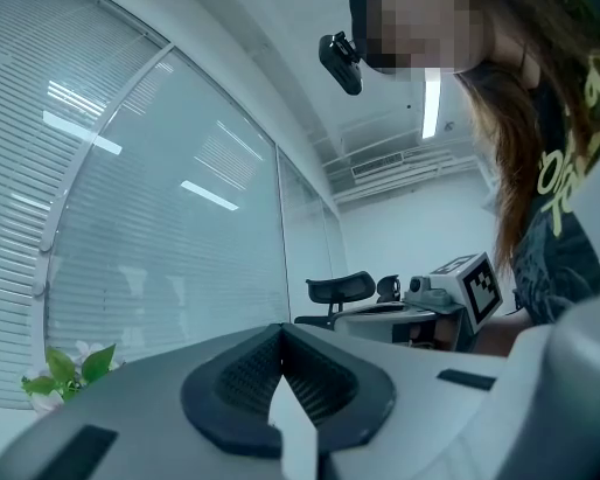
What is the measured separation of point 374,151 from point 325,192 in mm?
1304

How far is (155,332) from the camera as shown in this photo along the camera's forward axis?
38.0 centimetres

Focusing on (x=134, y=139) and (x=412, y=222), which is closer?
(x=134, y=139)

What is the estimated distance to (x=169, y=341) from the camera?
0.411m

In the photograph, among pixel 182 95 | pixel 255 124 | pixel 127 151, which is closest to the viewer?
pixel 127 151

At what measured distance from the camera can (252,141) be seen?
1.095 meters

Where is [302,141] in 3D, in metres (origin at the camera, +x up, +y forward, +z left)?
(1.359, 2.250, -0.065)

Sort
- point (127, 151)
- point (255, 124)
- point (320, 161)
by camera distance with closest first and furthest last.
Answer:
point (127, 151)
point (255, 124)
point (320, 161)

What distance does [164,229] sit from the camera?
1.556 ft

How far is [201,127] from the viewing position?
0.686m

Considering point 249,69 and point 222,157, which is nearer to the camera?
point 222,157

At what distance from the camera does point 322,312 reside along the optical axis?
4.986 feet

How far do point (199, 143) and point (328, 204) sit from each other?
7.312 feet

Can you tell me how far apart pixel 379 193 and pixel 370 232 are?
2.682 ft

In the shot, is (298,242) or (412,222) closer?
(298,242)

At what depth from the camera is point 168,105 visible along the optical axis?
516 mm

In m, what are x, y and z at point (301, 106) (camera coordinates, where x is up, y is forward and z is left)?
(1.857, 2.104, -0.069)

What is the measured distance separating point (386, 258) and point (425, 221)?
96.4 cm

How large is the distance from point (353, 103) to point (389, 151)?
1.280 meters

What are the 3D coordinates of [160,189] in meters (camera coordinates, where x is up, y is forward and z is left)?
(0.171, 0.478, 0.473)

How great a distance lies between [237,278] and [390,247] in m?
2.867

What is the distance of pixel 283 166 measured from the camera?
145.0 cm

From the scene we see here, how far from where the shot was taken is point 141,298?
370 millimetres
